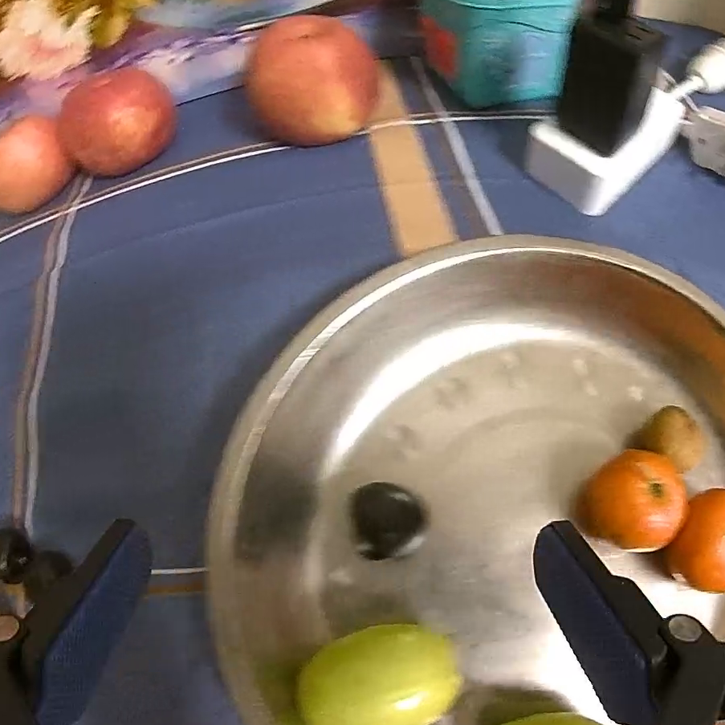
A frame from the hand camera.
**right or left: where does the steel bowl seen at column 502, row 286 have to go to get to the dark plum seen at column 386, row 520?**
left

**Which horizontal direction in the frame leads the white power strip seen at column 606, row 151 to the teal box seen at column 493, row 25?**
left

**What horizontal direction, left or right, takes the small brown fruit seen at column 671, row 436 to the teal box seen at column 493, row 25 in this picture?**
left

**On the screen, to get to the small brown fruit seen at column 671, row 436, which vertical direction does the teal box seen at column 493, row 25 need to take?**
down

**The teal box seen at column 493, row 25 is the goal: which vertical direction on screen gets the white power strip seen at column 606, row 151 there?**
up

